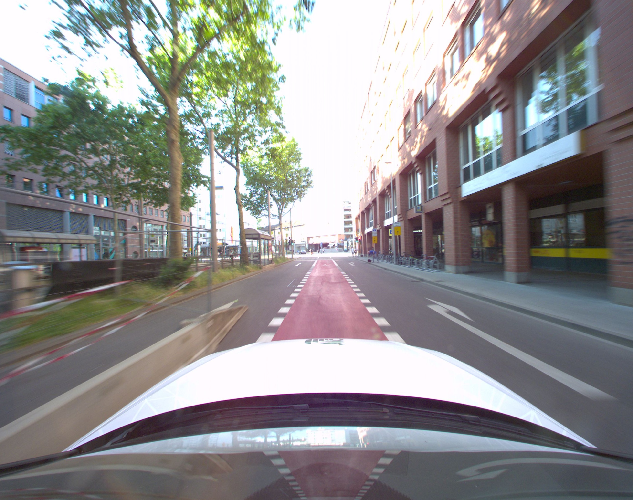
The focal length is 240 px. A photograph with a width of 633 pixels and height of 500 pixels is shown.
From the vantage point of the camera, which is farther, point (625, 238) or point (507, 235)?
point (507, 235)

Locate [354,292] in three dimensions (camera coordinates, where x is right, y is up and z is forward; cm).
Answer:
(118, -152, 827)

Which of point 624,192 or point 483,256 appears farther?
point 483,256

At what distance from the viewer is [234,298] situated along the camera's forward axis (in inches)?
294

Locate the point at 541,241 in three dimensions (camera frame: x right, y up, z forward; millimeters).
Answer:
(13273, 434, 14238)

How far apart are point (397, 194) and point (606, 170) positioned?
14949mm

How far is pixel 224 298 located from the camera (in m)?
7.36

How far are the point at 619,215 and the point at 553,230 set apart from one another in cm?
887

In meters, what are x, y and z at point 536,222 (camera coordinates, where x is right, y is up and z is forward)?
(11.28, 1.36, 12.38)

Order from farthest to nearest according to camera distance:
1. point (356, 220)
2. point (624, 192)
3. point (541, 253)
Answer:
1. point (356, 220)
2. point (541, 253)
3. point (624, 192)

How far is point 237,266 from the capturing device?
51.0ft

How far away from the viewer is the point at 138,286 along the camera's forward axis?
711 cm

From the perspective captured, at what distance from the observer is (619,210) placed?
17.4 feet

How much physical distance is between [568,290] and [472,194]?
5386mm

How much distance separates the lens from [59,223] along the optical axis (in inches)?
1053

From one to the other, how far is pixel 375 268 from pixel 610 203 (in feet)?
44.1

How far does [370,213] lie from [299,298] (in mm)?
31157

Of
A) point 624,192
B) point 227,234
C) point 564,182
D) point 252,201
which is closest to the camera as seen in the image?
point 624,192

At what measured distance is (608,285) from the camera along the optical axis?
5.51m

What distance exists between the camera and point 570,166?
7027 mm

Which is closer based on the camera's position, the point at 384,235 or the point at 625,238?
the point at 625,238

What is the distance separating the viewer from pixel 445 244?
42.6 feet

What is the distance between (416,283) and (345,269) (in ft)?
25.5
